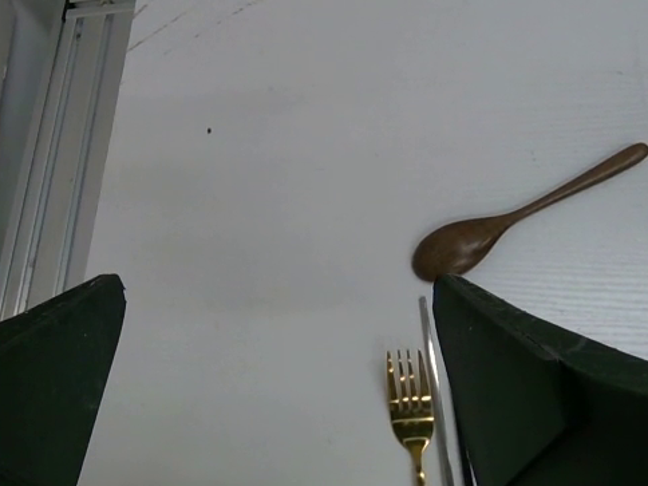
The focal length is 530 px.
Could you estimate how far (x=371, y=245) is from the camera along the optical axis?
0.34 meters

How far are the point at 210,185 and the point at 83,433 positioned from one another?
0.876 ft

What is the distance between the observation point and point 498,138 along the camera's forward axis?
1.155ft

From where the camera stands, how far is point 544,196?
1.095 ft

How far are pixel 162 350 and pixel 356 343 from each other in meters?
0.13

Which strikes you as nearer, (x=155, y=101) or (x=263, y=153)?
(x=263, y=153)

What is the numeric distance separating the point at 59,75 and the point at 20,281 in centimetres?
18.5

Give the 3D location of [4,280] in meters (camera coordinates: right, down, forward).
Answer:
(-0.258, 0.030, 0.408)

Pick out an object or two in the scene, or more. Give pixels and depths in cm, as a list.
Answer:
- brown wooden spoon (504, 225): 32.7 cm

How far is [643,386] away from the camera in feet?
0.23

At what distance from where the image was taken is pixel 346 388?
1.039 feet

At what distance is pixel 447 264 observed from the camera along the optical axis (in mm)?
323

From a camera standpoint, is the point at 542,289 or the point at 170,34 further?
the point at 170,34

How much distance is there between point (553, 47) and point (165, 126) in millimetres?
285

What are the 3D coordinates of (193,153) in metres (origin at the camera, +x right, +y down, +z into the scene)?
(-0.097, -0.066, 0.381)

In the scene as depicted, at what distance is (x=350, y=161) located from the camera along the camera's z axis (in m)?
0.36

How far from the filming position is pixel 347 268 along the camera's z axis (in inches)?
13.36

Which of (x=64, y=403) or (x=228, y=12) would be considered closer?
(x=64, y=403)
